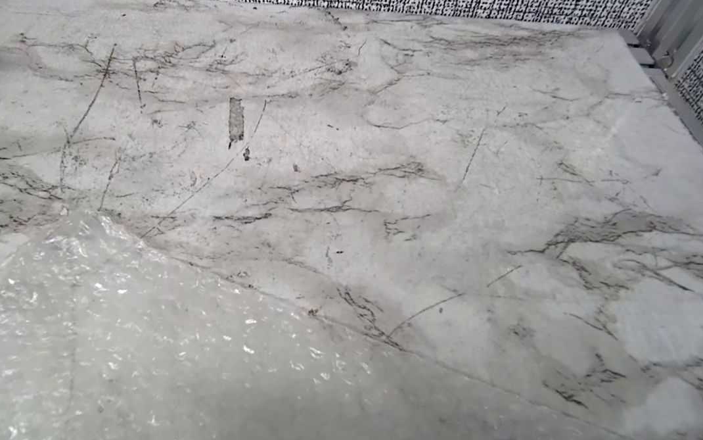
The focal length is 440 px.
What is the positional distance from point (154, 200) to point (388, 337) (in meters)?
0.136

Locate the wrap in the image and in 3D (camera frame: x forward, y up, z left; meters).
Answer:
(169, 383), at (0.163, -0.061, 0.073)

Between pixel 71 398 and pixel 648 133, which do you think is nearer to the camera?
pixel 71 398

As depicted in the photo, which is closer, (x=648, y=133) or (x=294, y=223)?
(x=294, y=223)

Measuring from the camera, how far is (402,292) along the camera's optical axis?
0.697 ft

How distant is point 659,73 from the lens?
0.418m

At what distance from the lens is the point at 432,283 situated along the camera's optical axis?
0.219 metres

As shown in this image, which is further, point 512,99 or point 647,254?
point 512,99

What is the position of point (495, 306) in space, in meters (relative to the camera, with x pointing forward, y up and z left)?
(0.217, -0.038, -0.064)

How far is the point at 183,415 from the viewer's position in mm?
157

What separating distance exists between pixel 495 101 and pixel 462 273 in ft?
0.503

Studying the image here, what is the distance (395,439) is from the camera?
169 millimetres

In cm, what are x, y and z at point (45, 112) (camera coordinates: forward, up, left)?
(25.1, 6.3, 19.2)

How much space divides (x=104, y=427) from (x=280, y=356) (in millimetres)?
72

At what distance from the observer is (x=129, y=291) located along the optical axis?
18.6 centimetres

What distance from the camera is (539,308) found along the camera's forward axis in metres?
0.221

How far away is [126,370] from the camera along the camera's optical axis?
0.163 m
